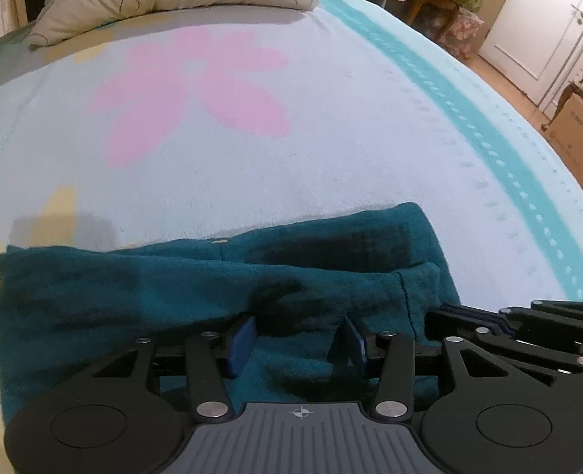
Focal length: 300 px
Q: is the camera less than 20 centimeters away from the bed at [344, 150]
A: No.
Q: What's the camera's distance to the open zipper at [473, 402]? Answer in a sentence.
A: I can't answer that: there isn't an open zipper in the photo.
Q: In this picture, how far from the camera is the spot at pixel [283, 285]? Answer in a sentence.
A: I'd say 14.1 centimeters.
